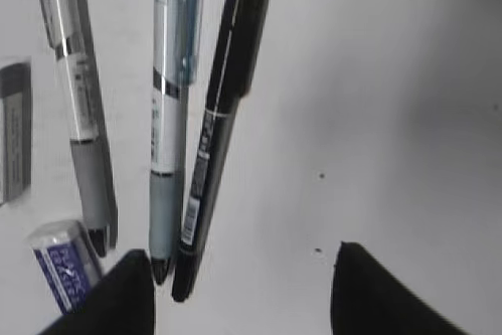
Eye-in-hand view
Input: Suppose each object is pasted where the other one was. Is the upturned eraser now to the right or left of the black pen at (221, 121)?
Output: Right.
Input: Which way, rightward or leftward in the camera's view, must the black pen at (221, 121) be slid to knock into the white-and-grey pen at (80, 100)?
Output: Leftward.
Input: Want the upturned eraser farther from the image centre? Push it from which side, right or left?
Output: Right.
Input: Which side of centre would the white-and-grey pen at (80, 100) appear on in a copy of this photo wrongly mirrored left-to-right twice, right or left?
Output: Left.
